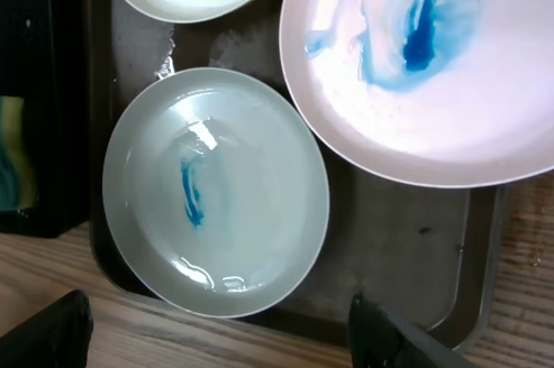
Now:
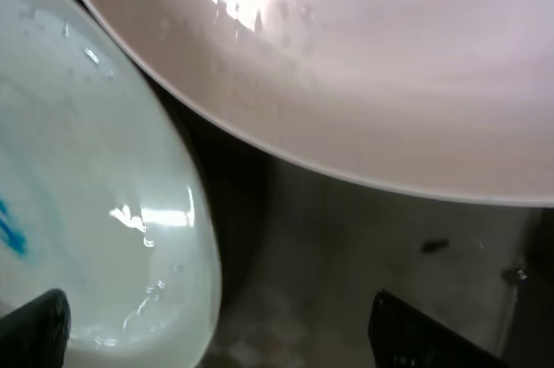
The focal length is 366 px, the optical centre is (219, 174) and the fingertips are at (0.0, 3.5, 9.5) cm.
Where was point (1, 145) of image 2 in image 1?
[213, 164]
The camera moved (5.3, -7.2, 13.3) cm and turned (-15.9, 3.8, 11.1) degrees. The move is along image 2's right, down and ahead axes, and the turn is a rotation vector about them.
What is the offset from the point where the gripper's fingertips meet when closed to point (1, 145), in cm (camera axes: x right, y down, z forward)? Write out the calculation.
Same point in image 1: (213, 164)
Lens distortion: small
Corrected for the turn = (213, 164) rotated by (15.9, -3.8, -11.1) degrees = (176, 63)
Shift in x = 176 - 1 = 175 px
Pixels from centre = 176 - 219 = -43 px
Depth = (focal length × move right - pixels from centre × move ahead) / shift = (366 × 5.3 - (-43) × 13.3) / 175 = (1939.8 - (-571.9)) / 175 = 2511.7 / 175 = 14.4 cm
Right of the camera = (x - centre x) × depth / focal length = (1 - 219) × 14.4 / 366 = -8.6 cm
Down from the camera = (y - centre y) × depth / focal length = (145 - 174) × 14.4 / 366 = -1.1 cm
From the fingertips = (right, down, depth) - fingertips = (-8.6, -1.1, 14.4) - (0.0, 3.5, 9.5) = (-8.6, -4.6, 4.9) cm
Between the fingers? no
